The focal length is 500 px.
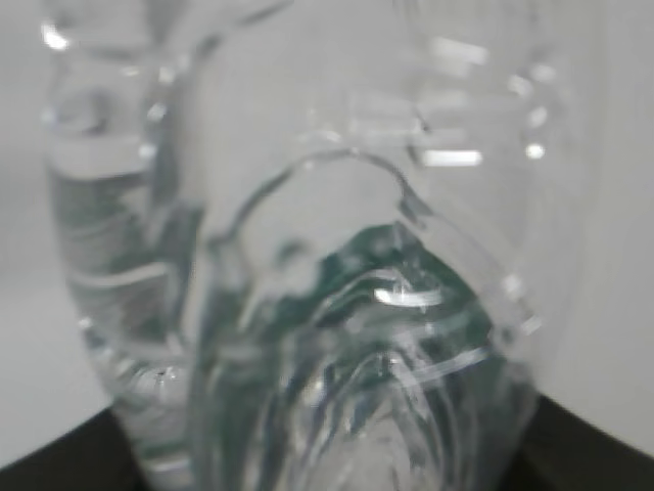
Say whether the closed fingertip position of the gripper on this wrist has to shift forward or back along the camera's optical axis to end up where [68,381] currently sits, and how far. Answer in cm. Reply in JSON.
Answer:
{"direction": "forward", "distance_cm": 20.1}

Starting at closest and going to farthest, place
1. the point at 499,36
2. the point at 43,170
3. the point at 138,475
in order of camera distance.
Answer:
the point at 138,475 < the point at 43,170 < the point at 499,36

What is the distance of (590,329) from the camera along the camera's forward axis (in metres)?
0.42

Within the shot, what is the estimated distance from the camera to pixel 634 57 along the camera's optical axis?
38.7 centimetres

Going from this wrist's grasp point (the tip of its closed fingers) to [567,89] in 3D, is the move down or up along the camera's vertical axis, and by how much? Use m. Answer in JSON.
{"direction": "up", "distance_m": 0.130}

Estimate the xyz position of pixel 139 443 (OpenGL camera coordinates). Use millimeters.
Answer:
(-26, -30, -70)

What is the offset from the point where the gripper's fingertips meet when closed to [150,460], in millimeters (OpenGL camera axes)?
(-23, -7, 52)

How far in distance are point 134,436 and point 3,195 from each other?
244mm

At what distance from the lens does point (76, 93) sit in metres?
0.29

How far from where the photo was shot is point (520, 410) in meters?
0.08

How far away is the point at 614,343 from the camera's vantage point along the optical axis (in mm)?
417

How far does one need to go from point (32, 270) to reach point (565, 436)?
0.974ft

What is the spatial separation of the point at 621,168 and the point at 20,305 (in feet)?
1.41

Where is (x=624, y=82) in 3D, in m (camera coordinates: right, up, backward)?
(0.229, 0.112, -0.392)

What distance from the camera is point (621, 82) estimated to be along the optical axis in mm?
392

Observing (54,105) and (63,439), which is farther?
(54,105)

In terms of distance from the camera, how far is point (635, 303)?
0.41m

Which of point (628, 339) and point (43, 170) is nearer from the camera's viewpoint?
point (43, 170)

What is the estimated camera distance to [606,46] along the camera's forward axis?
38.8cm

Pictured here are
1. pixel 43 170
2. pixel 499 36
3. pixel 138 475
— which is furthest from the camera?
pixel 499 36

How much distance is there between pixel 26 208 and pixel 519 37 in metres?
0.35

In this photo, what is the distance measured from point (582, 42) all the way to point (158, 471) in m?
0.42

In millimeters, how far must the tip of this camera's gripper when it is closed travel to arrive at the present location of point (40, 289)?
241

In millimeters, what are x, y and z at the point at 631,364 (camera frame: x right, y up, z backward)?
(247, -113, -414)

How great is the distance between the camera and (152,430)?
7.6cm

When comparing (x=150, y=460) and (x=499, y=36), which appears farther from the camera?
(x=499, y=36)

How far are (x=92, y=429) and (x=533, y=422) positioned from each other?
0.07 m
